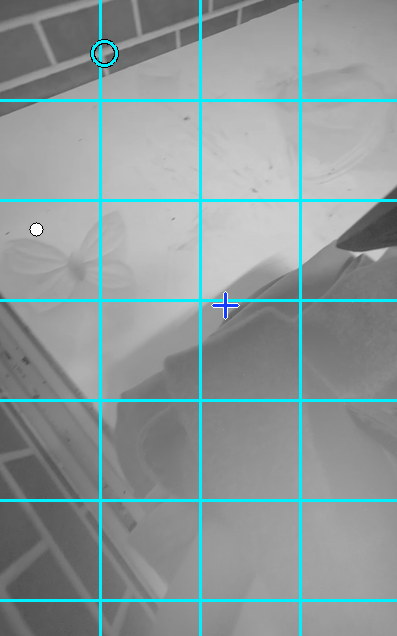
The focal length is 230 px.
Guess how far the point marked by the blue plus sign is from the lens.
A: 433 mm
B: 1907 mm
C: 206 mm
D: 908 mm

C

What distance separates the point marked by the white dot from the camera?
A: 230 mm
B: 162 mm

A

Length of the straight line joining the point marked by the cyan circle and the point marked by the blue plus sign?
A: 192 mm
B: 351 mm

B

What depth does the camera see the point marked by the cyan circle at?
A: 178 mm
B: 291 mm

B

